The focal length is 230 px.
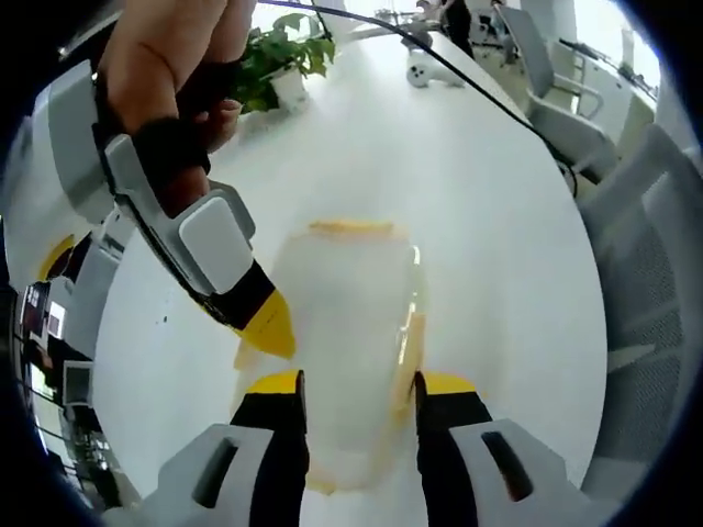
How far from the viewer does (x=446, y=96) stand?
36.1 centimetres

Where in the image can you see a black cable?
(483,93)

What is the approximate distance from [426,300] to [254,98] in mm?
580

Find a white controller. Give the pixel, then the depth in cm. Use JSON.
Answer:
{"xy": [434, 75], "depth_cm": 36.5}

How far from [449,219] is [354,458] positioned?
9.85 inches

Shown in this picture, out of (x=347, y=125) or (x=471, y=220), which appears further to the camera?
(x=347, y=125)

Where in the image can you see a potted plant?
[280,60]

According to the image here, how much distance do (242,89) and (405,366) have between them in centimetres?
62.6

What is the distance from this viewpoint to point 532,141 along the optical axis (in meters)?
0.25

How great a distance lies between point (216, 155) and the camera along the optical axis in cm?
53.2

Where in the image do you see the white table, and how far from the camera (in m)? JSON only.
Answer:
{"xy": [461, 176], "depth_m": 0.252}

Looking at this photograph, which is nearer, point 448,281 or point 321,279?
point 448,281

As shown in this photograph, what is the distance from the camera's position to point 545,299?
0.534 feet

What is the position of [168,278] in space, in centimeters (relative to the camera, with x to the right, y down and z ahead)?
(-36.0, 2.7, 33.7)

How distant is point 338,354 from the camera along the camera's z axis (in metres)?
0.20

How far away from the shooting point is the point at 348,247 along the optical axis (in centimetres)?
24.8

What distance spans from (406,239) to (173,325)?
37.2 cm

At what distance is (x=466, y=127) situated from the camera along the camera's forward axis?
296mm

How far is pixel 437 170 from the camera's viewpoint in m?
0.27

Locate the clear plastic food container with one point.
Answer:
[352, 307]

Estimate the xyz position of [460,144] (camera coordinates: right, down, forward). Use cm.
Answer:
(14.8, -17.2, 28.0)

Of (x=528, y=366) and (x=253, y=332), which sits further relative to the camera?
(x=528, y=366)
